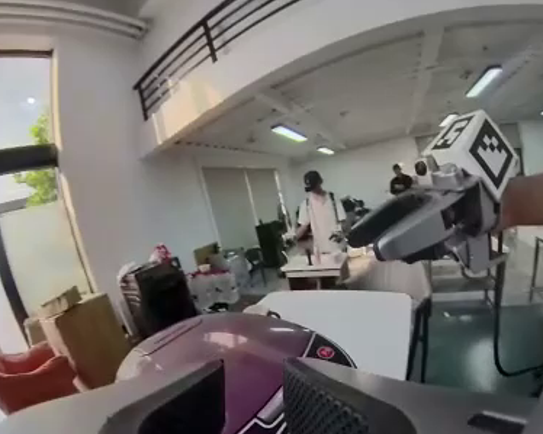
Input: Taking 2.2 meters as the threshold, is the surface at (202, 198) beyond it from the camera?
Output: Yes.
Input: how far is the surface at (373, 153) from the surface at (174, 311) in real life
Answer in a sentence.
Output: The straight-line distance between the surface at (174, 311) and the surface at (373, 153) is 6.23 meters.
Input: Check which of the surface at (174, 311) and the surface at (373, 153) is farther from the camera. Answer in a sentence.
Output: Between the surface at (174, 311) and the surface at (373, 153), the greater distance from the camera belongs to the surface at (373, 153).
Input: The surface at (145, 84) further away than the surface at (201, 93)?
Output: Yes.
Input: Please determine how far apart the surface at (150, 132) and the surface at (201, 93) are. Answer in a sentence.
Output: The actual distance between the surface at (150, 132) and the surface at (201, 93) is close to 1.11 meters.
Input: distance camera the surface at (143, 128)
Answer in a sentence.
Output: The distance from the camera to the surface at (143, 128) is 3.00 meters.
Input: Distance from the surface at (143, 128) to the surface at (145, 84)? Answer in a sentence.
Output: The distance separating the surface at (145, 84) and the surface at (143, 128) is roughly 0.90 meters.
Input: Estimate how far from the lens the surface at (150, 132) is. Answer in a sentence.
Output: Measured from the camera, the surface at (150, 132) is 2.93 meters away.
